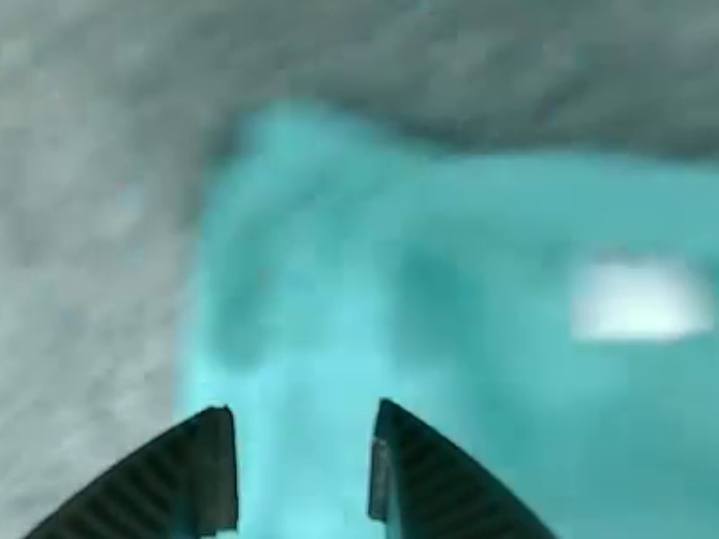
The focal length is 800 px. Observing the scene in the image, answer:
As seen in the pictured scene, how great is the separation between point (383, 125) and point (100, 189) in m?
0.047

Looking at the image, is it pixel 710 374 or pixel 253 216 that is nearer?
pixel 253 216

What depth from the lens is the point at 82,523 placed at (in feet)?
0.318

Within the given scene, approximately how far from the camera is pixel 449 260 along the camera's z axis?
0.138 metres

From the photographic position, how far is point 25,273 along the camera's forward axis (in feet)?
0.440

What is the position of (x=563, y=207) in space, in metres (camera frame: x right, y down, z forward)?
(0.034, -0.010, 0.141)

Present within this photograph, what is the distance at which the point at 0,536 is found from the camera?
0.528 ft

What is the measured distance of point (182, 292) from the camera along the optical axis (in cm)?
14.0

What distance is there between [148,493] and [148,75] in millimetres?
63

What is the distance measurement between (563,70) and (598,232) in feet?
0.096

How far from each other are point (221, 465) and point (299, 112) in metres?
0.056

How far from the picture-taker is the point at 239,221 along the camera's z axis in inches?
5.29

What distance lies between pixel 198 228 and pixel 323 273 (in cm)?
2.3

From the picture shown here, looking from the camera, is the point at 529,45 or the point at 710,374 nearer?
the point at 529,45

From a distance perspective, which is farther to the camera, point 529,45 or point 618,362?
point 618,362

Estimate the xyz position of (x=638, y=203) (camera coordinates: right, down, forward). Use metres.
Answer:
(0.048, -0.011, 0.144)

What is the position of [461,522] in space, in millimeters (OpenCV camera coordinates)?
(13, 32, 102)

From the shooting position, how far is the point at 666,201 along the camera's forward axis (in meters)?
0.145

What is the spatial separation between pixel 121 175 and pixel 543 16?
2.77 inches

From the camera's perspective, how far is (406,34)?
126mm

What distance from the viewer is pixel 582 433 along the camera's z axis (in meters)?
0.152
